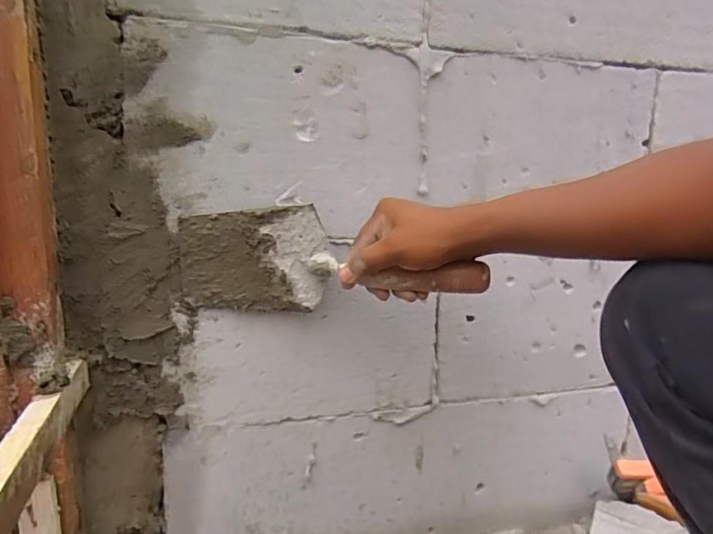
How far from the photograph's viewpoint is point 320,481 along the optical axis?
0.569 metres

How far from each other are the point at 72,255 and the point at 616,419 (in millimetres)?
701

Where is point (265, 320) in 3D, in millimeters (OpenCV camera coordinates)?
(-97, 57, 521)

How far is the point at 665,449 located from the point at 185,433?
0.432 metres

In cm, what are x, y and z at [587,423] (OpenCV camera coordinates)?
(30.9, 21.1, 68.6)

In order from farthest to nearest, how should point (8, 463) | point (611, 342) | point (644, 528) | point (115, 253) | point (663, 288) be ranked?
point (644, 528) → point (115, 253) → point (611, 342) → point (663, 288) → point (8, 463)

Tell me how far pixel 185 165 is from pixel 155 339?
0.175 meters

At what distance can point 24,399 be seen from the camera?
0.423 metres

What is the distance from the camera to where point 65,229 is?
17.70 inches

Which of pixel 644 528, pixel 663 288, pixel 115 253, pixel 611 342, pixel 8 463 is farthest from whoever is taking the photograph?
pixel 644 528

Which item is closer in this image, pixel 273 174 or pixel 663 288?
pixel 663 288

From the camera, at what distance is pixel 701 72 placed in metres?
0.644

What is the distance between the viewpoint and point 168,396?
503 millimetres

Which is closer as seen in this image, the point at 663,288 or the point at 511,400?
the point at 663,288

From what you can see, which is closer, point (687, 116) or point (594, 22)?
point (594, 22)

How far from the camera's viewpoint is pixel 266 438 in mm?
542

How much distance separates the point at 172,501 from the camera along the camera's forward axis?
525 mm

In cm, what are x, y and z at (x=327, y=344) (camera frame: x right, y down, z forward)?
(-3.2, 8.5, 54.4)

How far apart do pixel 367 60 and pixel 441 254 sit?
0.224 meters

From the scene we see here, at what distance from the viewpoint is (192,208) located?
477 millimetres

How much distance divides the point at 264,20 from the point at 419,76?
16.6cm

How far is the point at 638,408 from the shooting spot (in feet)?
1.235

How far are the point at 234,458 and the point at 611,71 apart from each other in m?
0.621
